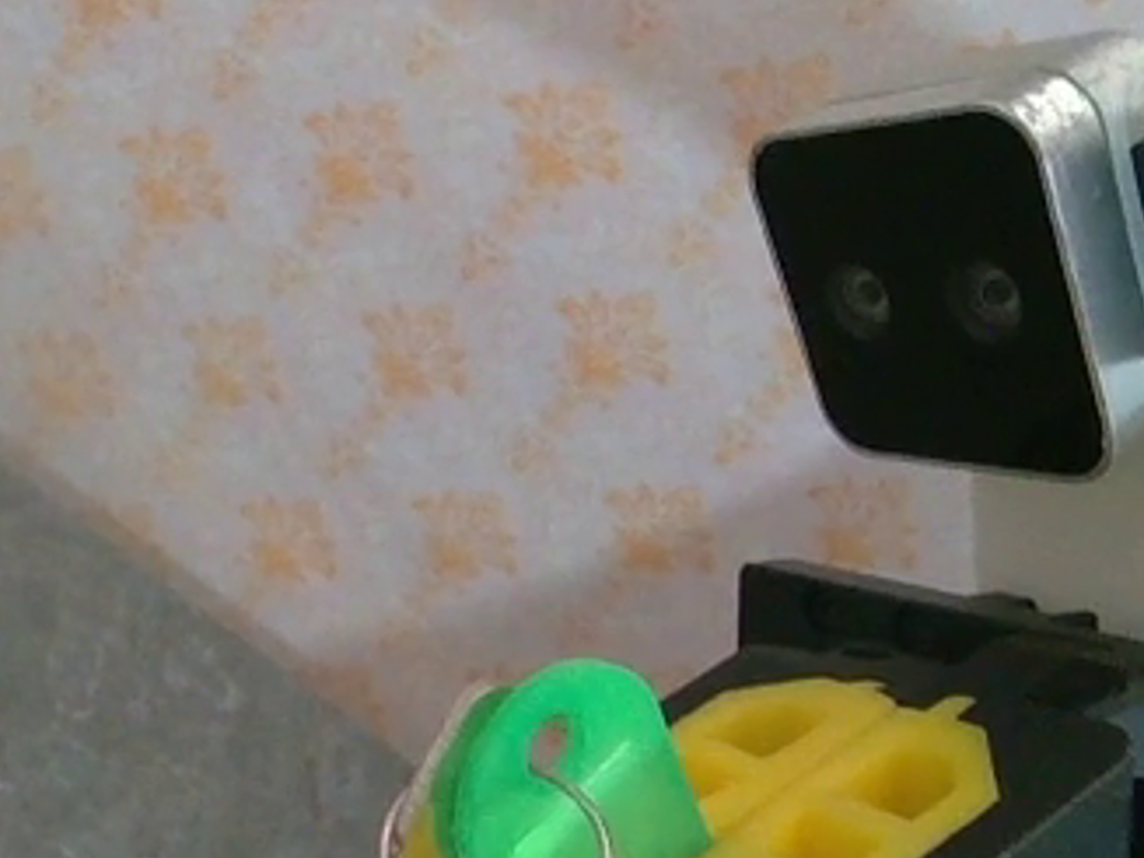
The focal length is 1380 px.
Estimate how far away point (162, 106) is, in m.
0.659
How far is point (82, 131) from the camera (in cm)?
67.2
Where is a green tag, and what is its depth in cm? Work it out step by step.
Pixel: (516, 831)
Edge pixels: (442, 842), (673, 751)
Size in the image = √((673 − 442)² + (842 − 751)²) = 248 px
Actual size ≈ 2.2 cm
Depth = focal length × actual size / size in the image = 1380 × 2.2 / 248 = 12.2 cm
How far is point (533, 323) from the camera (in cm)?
64.3
